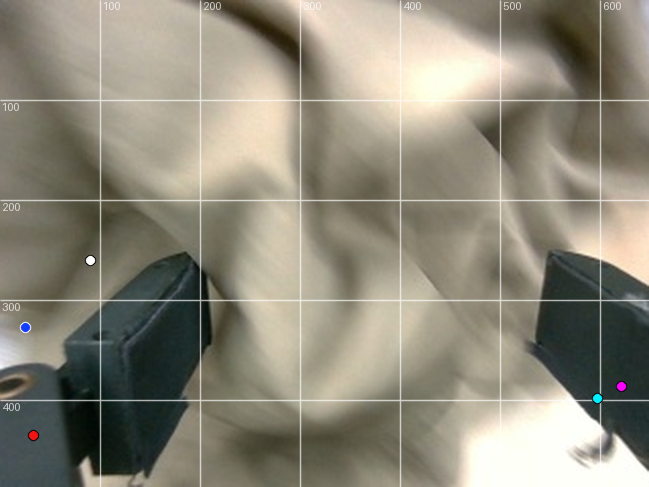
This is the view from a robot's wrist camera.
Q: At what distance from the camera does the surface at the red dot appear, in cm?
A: 5.6 centimeters
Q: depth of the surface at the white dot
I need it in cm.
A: 13.8 centimeters
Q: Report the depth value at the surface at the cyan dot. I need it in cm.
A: 7.7 centimeters
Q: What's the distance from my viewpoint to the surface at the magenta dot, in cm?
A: 7.1 centimeters
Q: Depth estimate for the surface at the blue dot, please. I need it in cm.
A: 13.4 centimeters
